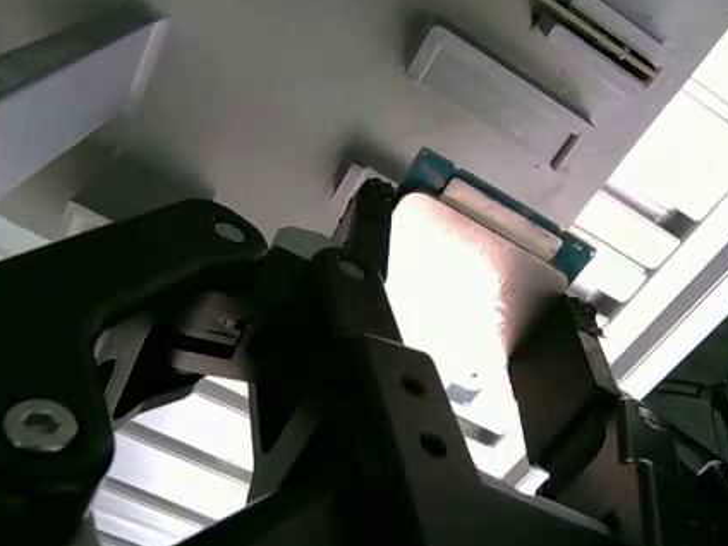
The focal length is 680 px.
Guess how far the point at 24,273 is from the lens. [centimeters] The depth is 8.4 cm.
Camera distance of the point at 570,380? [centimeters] It's roughly 13.0 cm from the lens.
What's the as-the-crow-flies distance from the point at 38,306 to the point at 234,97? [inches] About 6.0 in.
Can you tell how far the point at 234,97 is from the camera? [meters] 0.221 m, roughly.
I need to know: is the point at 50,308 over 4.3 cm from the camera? Yep.
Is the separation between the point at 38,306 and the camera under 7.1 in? Yep.
